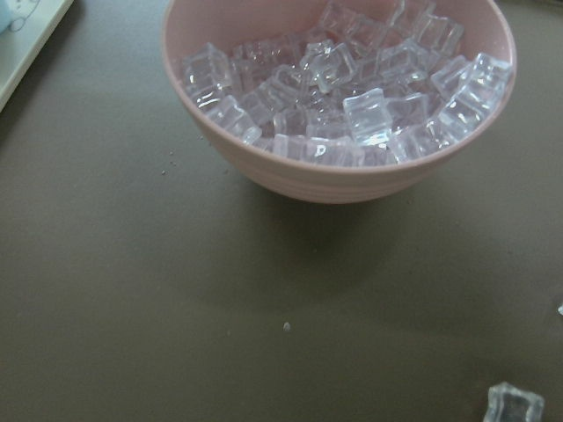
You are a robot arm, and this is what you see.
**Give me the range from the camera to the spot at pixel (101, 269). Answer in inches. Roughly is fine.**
~10 in

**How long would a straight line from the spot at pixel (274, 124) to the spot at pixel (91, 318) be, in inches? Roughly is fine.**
~6 in

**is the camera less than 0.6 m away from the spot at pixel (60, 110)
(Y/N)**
Y

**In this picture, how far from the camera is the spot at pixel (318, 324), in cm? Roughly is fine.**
~24 cm

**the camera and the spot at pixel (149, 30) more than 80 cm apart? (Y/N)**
N

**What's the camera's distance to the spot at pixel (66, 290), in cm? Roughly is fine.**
~24 cm

